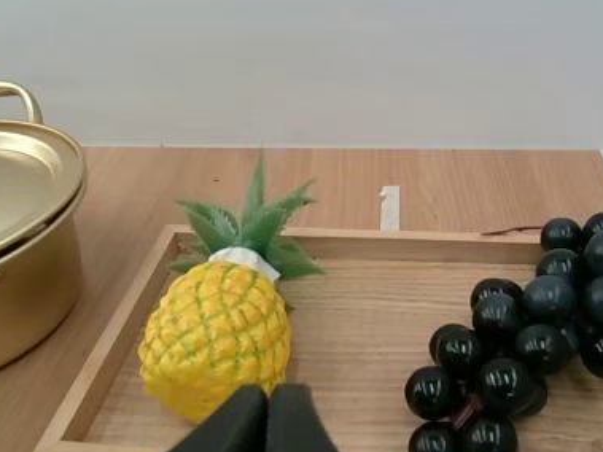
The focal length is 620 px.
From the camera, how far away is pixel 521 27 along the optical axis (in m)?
0.42

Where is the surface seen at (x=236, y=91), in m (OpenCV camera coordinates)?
(-0.049, -0.103, 0.478)

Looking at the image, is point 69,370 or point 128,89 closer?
point 69,370

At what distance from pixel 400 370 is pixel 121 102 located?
32.9 centimetres

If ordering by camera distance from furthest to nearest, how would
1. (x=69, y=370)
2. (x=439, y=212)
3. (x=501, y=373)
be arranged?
(x=439, y=212)
(x=69, y=370)
(x=501, y=373)

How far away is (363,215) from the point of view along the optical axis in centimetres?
40.8

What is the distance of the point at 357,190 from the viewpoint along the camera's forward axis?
0.43 metres

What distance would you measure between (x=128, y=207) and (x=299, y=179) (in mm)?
122

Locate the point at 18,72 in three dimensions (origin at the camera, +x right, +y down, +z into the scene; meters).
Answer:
(-0.220, -0.119, 0.496)

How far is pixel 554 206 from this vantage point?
0.40 m

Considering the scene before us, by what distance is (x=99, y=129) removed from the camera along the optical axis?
20.24 inches

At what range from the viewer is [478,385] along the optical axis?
22.9 cm

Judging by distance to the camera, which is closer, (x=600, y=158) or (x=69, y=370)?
(x=69, y=370)

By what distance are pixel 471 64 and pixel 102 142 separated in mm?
301

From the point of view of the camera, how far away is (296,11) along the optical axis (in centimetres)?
43.8

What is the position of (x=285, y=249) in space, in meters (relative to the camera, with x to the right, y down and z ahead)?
(-0.007, 0.012, 0.306)

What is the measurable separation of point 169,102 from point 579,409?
36.9 centimetres

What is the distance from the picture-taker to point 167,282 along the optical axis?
1.131 ft

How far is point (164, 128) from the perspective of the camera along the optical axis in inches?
19.88

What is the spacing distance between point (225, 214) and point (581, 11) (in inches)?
11.18

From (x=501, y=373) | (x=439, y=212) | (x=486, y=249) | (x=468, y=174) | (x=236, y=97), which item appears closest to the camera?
(x=501, y=373)

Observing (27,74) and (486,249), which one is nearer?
(486,249)

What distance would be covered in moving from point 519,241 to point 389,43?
0.18 metres
